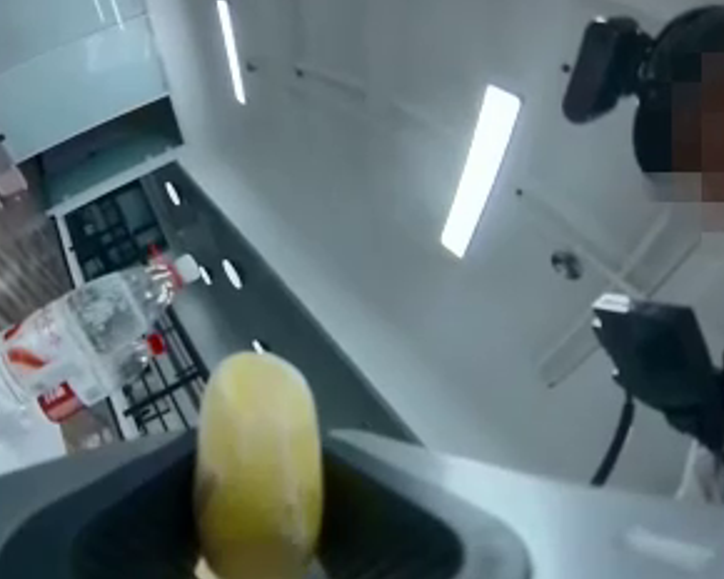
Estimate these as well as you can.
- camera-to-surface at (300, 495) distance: 0.08 m
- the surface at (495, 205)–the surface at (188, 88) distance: 4.19 m
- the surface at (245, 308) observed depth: 5.68 m
